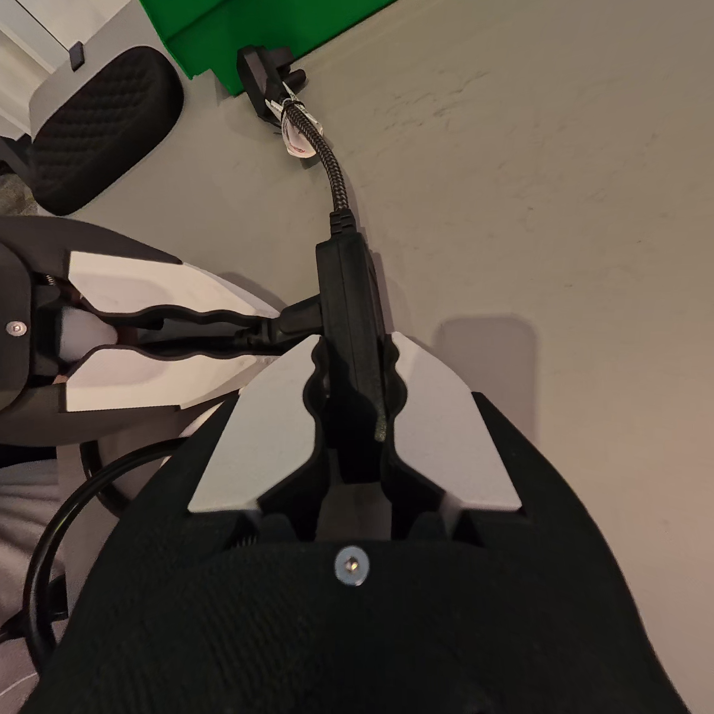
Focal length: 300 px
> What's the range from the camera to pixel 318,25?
Close to 225 mm.
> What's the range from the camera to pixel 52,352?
Close to 130 mm.
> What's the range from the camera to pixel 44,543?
Close to 149 mm.
